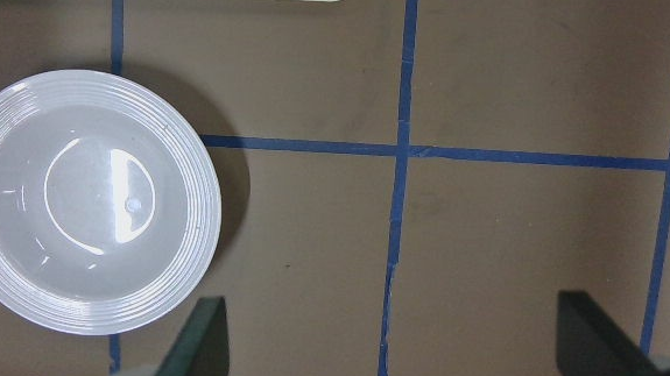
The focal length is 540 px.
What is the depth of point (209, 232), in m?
0.452
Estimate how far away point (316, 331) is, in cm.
49.3
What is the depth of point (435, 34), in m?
0.456
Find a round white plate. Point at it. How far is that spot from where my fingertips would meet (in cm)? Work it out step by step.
Where the fingertips would meet: pixel (388, 305), depth ≈ 16.0 cm
Round white plate: pixel (98, 203), depth ≈ 46.8 cm
Forward = object depth - fingertip depth = 46.8 - 16.0 = 30.8 cm
Right of the fingertips ≈ -22.8 cm
Down from the fingertips ≈ 2.2 cm
Distance = √(forward² + right² + down²) = √(30.8² + (-22.8)² + 2.2²) = 38.4 cm
